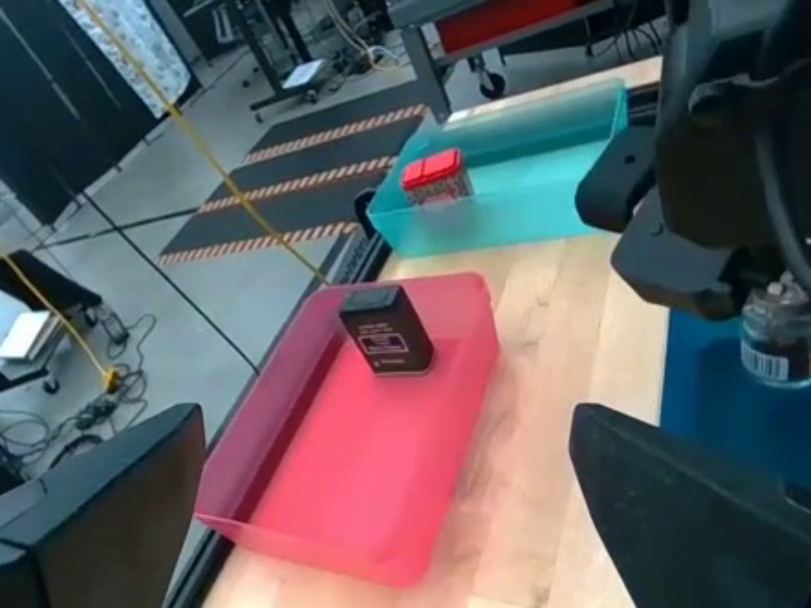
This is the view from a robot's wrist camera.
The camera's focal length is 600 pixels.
Q1. Is the pink tray near [332, 469] located at a straight-line distance greater than 0.3m from the gripper's fingertips? (yes/no)
A1. Yes.

Q2. Hey, in this wrist-cam shot, is the pink tray near [332, 469] down or up from the black box near [381, 319]?
A2. Down.

Q3. Looking at this image, if the gripper moves 0.7m forward, will the fingertips travel beyond the black box near [381, 319]? (yes/no)
A3. Yes.

